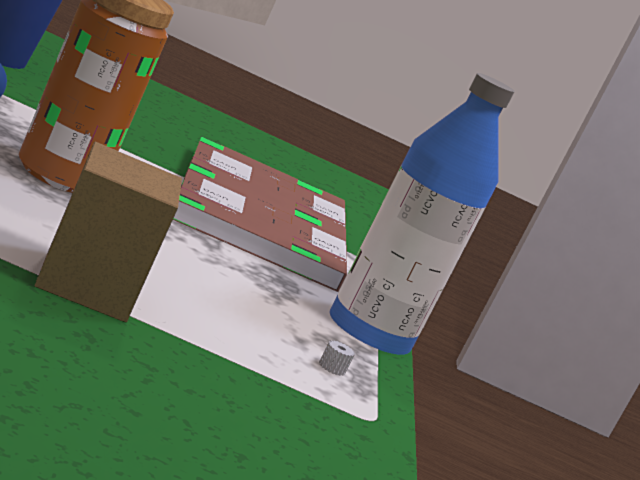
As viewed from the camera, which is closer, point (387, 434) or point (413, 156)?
point (387, 434)

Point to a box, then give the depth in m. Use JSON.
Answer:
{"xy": [110, 232], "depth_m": 0.838}

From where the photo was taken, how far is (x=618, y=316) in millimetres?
3316

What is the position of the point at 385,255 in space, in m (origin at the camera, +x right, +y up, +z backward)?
(0.047, -0.011, -1.001)

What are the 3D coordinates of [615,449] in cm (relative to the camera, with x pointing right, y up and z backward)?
(71.8, -50.9, -336.0)

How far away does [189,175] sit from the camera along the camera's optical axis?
114.7 cm

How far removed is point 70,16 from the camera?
5.05 meters

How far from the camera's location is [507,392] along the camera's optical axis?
3388 millimetres

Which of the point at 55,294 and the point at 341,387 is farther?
the point at 341,387

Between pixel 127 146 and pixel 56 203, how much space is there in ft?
0.71

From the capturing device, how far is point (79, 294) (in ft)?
2.79

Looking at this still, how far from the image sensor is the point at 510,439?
122.42 inches

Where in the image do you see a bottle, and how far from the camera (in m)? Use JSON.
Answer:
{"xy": [424, 223], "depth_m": 0.988}

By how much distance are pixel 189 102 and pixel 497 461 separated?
170.7cm

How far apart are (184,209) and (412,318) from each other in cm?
20.2

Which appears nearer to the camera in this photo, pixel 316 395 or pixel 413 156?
pixel 316 395

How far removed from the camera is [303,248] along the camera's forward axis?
110.2 centimetres

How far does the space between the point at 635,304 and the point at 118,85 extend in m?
2.49

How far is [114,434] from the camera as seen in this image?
723 millimetres
